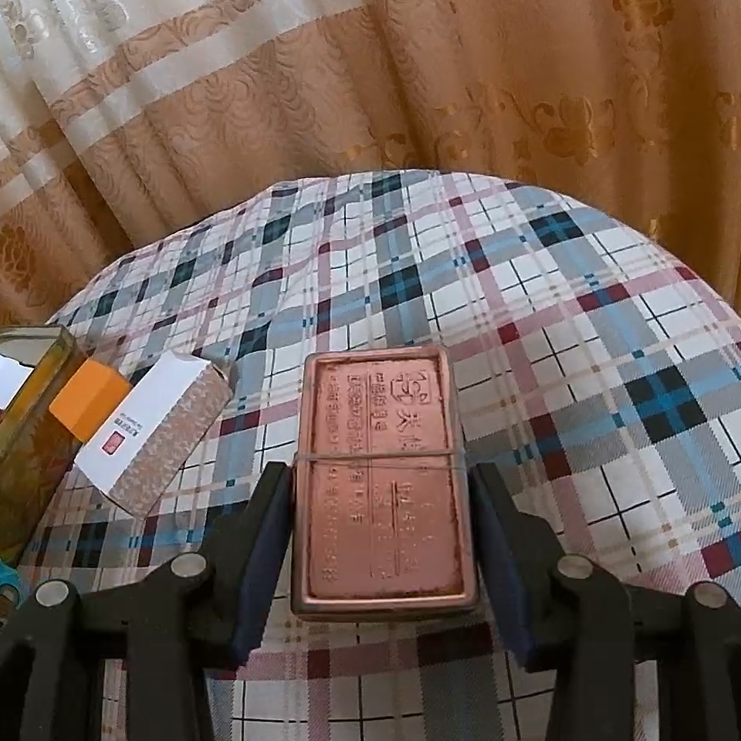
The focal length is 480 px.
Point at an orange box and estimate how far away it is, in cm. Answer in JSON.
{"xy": [95, 390], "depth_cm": 20.0}
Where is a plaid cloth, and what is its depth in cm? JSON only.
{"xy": [635, 417], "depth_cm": 13.3}
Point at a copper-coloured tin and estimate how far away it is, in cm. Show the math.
Pixel: (382, 515)
Endpoints: (295, 489), (464, 479)
Size in the image = √((464 - 295)² + (489 - 479)²) = 169 px
Physical size ≈ 4.0 cm
Depth = focal length · physical size / size in the image = 480 · 4.0 / 169 = 11.4 cm
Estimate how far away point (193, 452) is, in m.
0.202
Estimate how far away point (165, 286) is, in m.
0.332
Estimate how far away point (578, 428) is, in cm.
14.1
